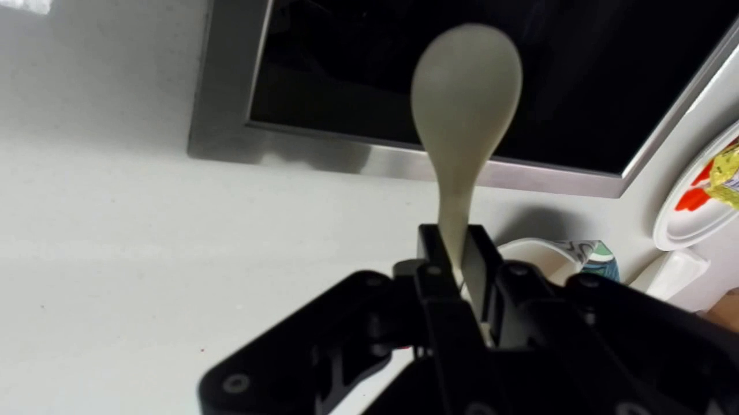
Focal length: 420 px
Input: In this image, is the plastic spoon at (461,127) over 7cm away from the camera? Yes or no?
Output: Yes
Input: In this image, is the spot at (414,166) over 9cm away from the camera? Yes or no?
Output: Yes
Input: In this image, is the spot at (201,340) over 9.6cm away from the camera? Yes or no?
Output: Yes
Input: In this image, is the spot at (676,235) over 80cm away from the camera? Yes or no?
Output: No
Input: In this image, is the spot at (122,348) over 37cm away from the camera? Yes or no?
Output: No
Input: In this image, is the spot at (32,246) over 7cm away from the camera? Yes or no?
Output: Yes
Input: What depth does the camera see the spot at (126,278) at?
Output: 17.4cm
